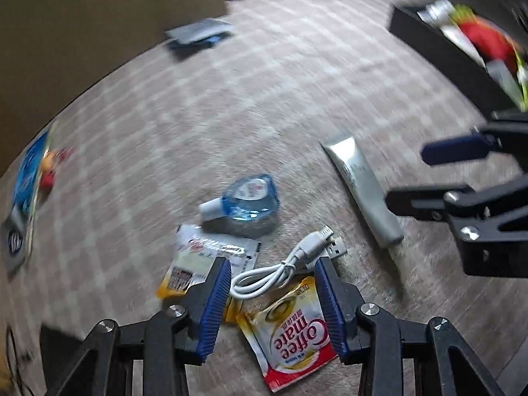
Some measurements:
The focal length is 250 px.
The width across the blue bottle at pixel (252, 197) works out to 2.6 centimetres.
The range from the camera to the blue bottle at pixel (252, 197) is 15.7 centimetres.
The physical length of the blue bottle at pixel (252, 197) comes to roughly 5.4 centimetres.
